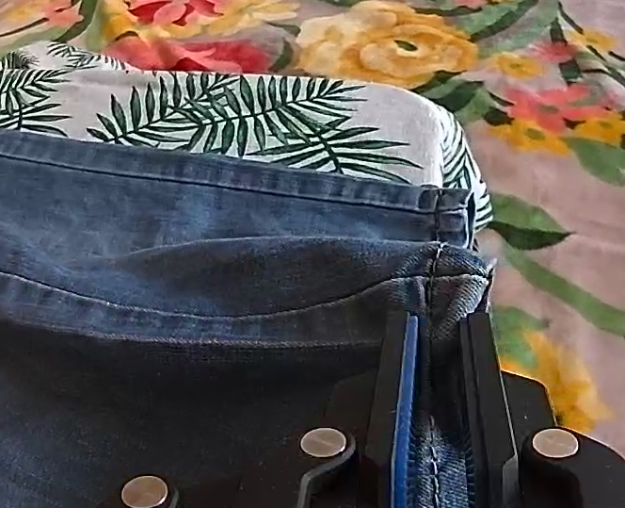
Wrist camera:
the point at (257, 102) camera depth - 32.0 cm
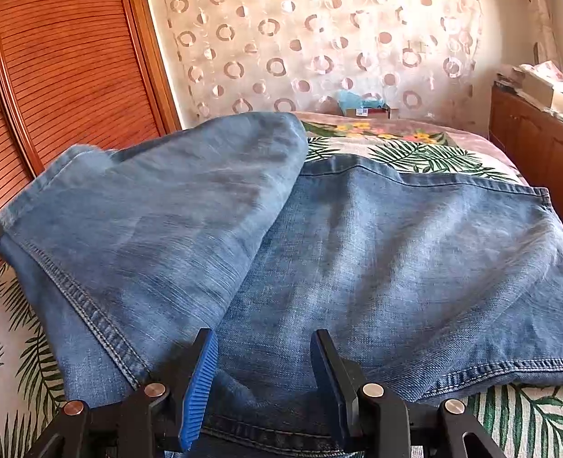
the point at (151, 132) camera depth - 114.3 cm
